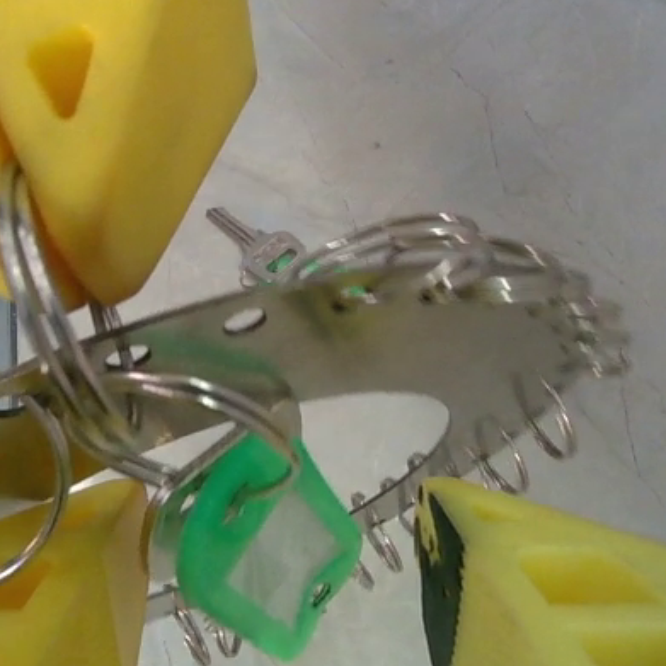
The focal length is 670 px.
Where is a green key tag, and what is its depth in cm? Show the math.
Location: (263, 561)
Edge pixels: (217, 623), (316, 466)
Size in pixels = √((316 − 217)² + (623 − 466)²) = 186 px
Actual size ≈ 2.6 cm
Distance = focal length × actual size ÷ size in pixels = 670 × 2.6 ÷ 186 = 9.4 cm
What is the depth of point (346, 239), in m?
0.27
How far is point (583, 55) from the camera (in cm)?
33.2
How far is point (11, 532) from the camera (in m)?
0.07
